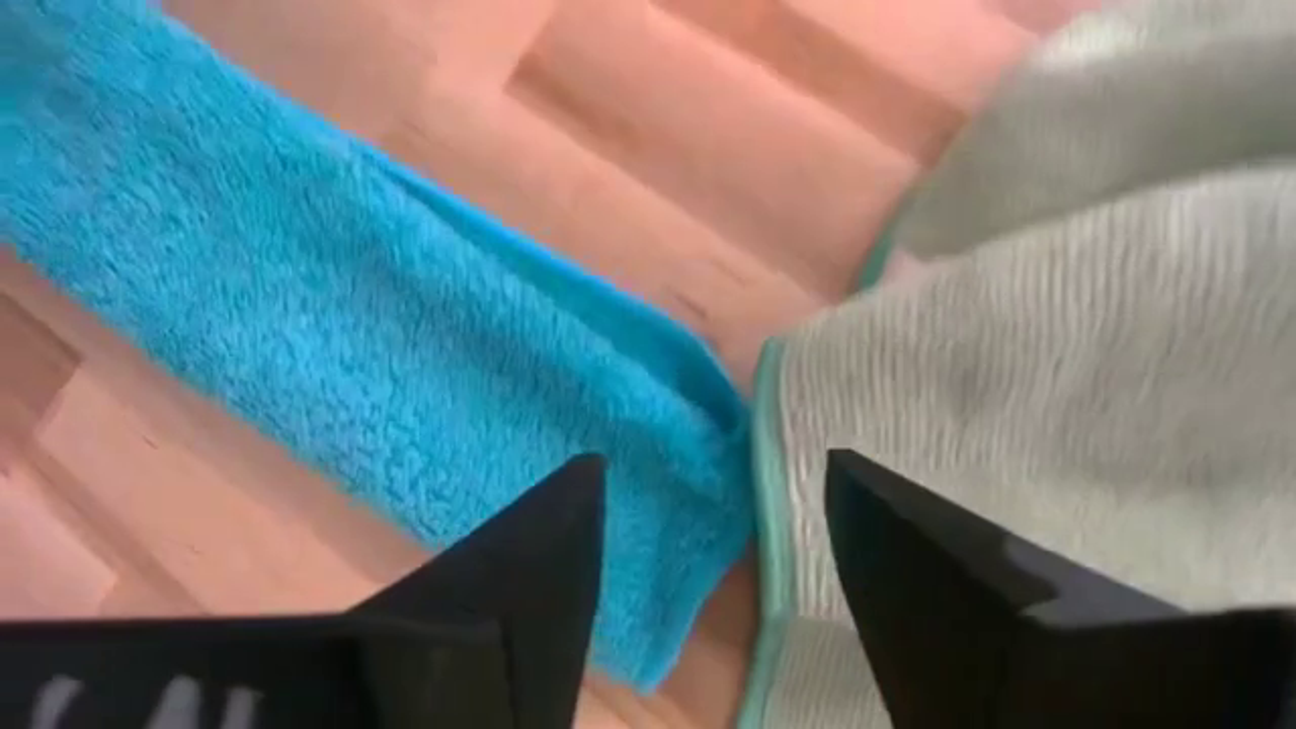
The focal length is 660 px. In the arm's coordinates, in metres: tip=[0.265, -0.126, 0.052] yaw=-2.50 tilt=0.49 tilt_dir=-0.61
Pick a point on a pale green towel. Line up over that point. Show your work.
Pale green towel: pixel (1054, 304)
Where the gripper would land: (738, 464)
Error right in the picture ≈ 0.058 m
Error up in the picture ≈ 0.031 m
Picture right, in the arm's axes = (cos(yaw), sin(yaw)) = (cos(-2.50), sin(-2.50)) = (-0.801, -0.598)
Picture up, in the arm's axes = (-sin(yaw), cos(yaw)) = (0.598, -0.801)
Move = error right · picture right + error up · picture up = 0.058 · (-0.801, -0.598) + 0.031 · (0.598, -0.801) = (-0.028, -0.060) m
New position = tip + move = (0.265, -0.126) + (-0.028, -0.060) = (0.237, -0.186) m
Distance to move = √((-0.028)² + (-0.060)²) = 0.066 m
Already lined up (within 0.02 m)? 0.066 ≥ 0.02, so no
